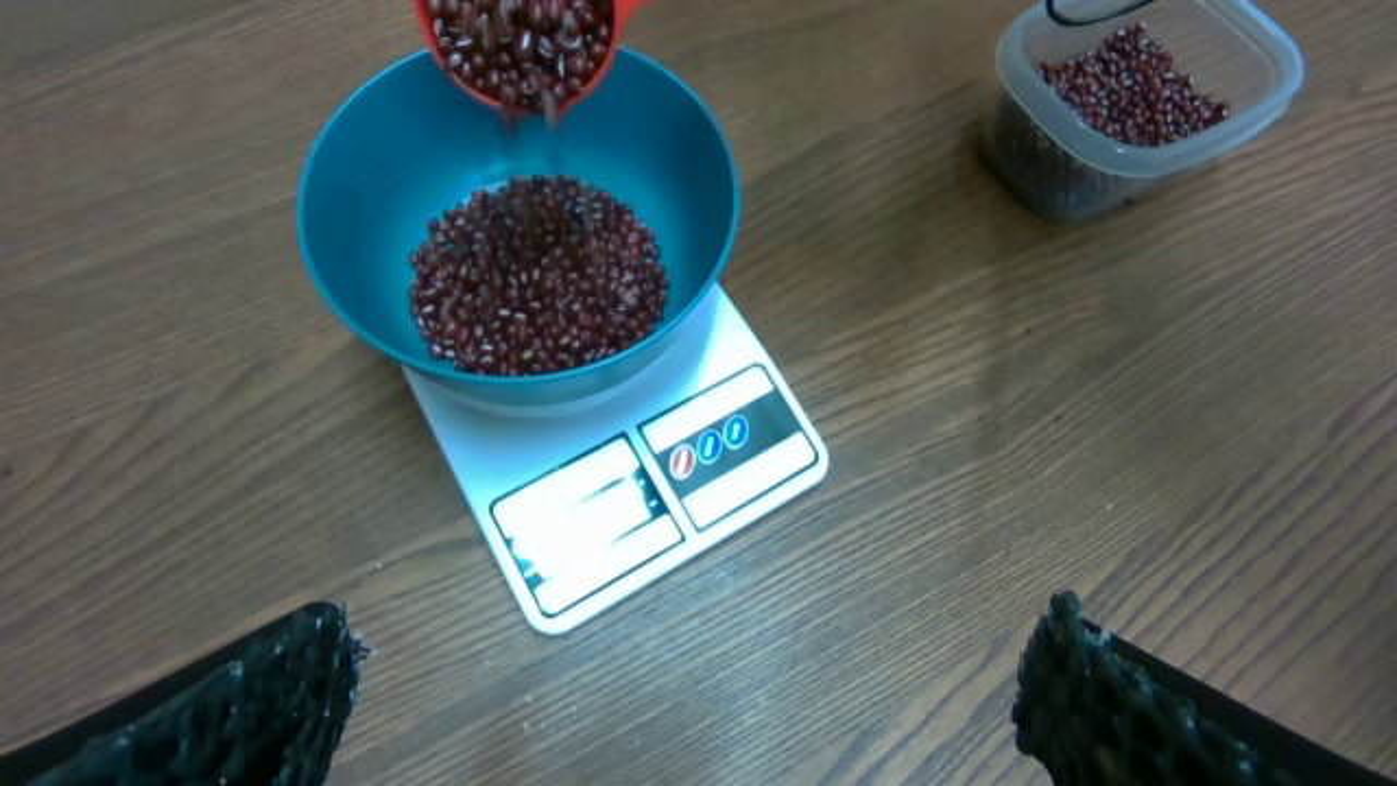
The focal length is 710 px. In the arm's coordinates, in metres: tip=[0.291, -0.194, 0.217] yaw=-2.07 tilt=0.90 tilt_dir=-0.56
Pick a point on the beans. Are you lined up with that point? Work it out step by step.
Beans: pixel (538, 276)
Spot straight below the gripper: (654, 702)
Error right in the picture ≈ -0.059 m
Error up in the picture ≈ 0.172 m
Picture right, in the arm's axes = (cos(yaw), sin(yaw)) = (cos(-2.07), sin(-2.07)) = (-0.479, -0.878)
Picture up, in the arm's axes = (-sin(yaw), cos(yaw)) = (0.878, -0.479)
Move = error right * picture right + error up * picture up = -0.059 * (-0.479, -0.878) + 0.172 * (0.878, -0.479) = (0.179, -0.031) m
Goal = tip + move = (0.291, -0.194) + (0.179, -0.031) = (0.470, -0.225) m
Distance to move = sqrt(0.179^2 + (-0.031)^2) = 0.182 m
Lined up (within 0.02 m)? 0.182 >= 0.02, so no
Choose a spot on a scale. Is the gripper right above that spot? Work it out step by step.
Scale: pixel (634, 492)
Spot straight below the gripper: (654, 702)
Error right in the picture ≈ -0.012 m
Error up in the picture ≈ 0.085 m
Picture right, in the arm's axes = (cos(yaw), sin(yaw)) = (cos(-2.07), sin(-2.07)) = (-0.479, -0.878)
Picture up, in the arm's axes = (-sin(yaw), cos(yaw)) = (0.878, -0.479)
Move = error right * picture right + error up * picture up = -0.012 * (-0.479, -0.878) + 0.085 * (0.878, -0.479) = (0.080, -0.030) m
Goal = tip + move = (0.291, -0.194) + (0.080, -0.030) = (0.371, -0.224) m
Distance to move = sqrt(0.080^2 + (-0.030)^2) = 0.085 m
Lined up (within 0.02 m)? 0.085 >= 0.02, so no
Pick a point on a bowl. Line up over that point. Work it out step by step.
Bowl: pixel (664, 151)
Spot straight below the gripper: (654, 702)
Error right in the picture ≈ -0.005 m
Error up in the picture ≈ 0.231 m
Picture right, in the arm's axes = (cos(yaw), sin(yaw)) = (cos(-2.07), sin(-2.07)) = (-0.479, -0.878)
Picture up, in the arm's axes = (-sin(yaw), cos(yaw)) = (0.878, -0.479)
Move = error right * picture right + error up * picture up = -0.005 * (-0.479, -0.878) + 0.231 * (0.878, -0.479) = (0.205, -0.106) m
Goal = tip + move = (0.291, -0.194) + (0.205, -0.106) = (0.496, -0.300) m
Distance to move = sqrt(0.205^2 + (-0.106)^2) = 0.231 m
Lined up to begin with (within 0.02 m)? 0.231 >= 0.02, so no
